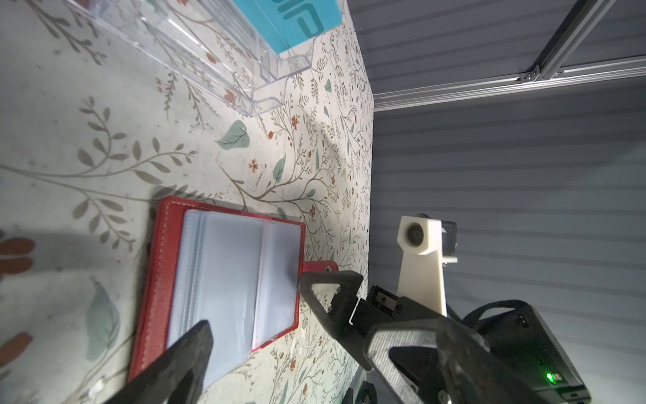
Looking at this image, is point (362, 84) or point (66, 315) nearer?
point (66, 315)

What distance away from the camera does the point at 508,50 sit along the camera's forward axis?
55.9 centimetres

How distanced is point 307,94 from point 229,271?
21.8 cm

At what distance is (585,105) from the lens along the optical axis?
1.902 ft

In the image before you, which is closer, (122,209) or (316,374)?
(122,209)

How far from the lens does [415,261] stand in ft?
0.71

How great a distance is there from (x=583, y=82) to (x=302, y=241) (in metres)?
0.84

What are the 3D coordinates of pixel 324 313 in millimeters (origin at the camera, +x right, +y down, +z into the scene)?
(2, 102, 223)

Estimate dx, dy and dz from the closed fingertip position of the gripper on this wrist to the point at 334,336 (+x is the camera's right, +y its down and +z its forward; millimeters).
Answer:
(13, 76, 137)

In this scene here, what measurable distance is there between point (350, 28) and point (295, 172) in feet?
1.21

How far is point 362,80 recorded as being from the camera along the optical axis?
560 mm

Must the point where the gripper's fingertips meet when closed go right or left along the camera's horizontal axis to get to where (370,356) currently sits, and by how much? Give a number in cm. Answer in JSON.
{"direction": "right", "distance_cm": 2.7}

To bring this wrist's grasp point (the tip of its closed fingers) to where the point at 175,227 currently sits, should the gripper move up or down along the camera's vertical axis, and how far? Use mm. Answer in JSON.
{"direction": "up", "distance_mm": 39}

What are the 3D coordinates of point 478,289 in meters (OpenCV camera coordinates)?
(0.417, 0.217, 0.607)

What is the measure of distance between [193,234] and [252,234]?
5.0 cm

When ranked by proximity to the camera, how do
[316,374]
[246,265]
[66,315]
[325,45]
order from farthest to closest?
[325,45]
[316,374]
[246,265]
[66,315]

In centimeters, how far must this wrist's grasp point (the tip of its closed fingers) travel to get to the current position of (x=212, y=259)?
8.1

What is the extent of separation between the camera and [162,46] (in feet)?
0.39

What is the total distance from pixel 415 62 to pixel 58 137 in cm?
72.3

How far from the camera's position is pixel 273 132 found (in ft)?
0.70

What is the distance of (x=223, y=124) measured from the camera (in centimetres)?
15.7

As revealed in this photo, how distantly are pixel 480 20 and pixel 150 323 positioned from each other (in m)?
0.71

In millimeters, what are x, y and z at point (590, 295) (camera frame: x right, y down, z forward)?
(626, 202, 528)

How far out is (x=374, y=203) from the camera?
736 millimetres

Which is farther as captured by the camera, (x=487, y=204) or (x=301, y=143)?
(x=487, y=204)

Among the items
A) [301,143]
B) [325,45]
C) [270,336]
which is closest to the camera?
[270,336]

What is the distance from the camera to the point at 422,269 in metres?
0.21
